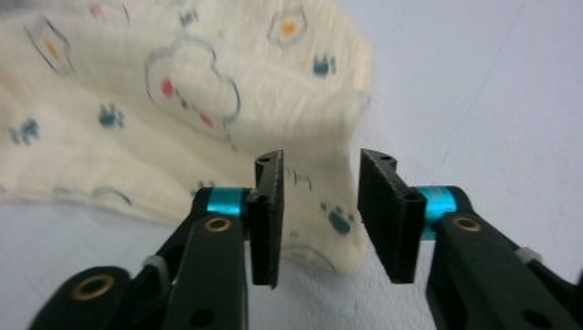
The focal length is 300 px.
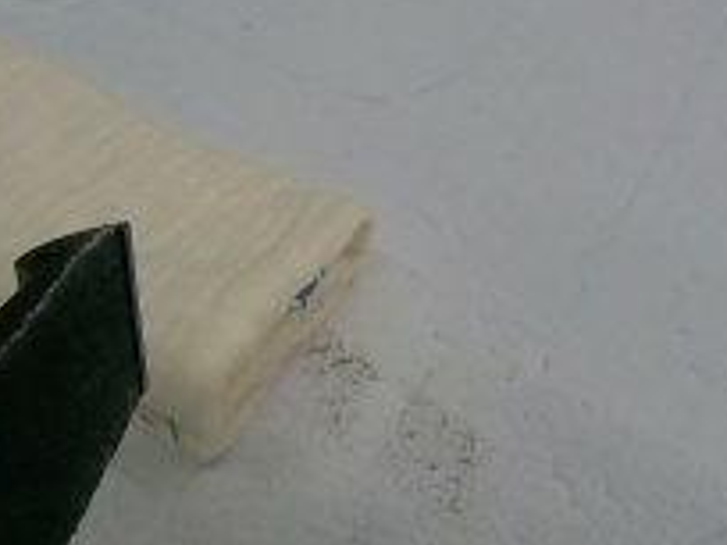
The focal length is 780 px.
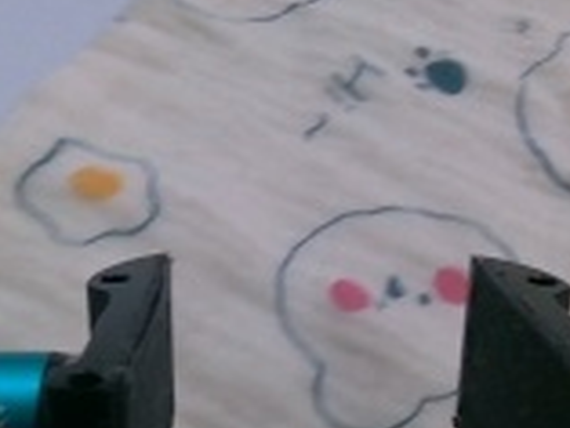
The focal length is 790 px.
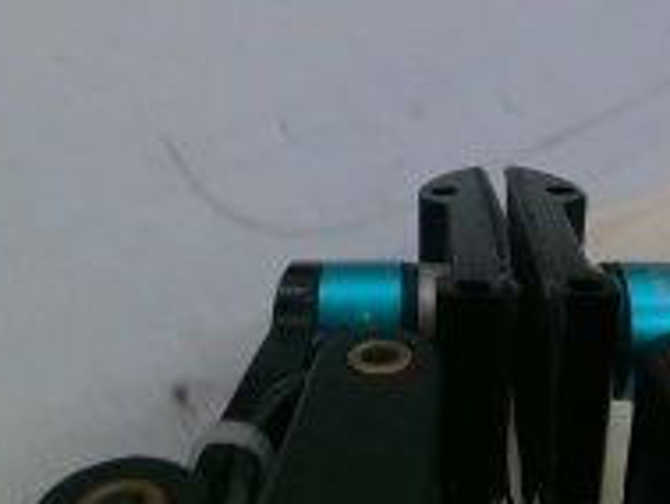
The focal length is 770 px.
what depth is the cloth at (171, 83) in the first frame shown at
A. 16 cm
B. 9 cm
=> A
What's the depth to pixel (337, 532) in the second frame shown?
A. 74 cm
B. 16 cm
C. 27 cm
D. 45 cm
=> B
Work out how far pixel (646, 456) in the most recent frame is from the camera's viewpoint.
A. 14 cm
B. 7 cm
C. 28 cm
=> B
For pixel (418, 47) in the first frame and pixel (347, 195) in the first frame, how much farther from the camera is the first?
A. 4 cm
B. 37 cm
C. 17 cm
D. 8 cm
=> D
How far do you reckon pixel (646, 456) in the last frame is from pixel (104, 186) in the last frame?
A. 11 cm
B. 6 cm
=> A
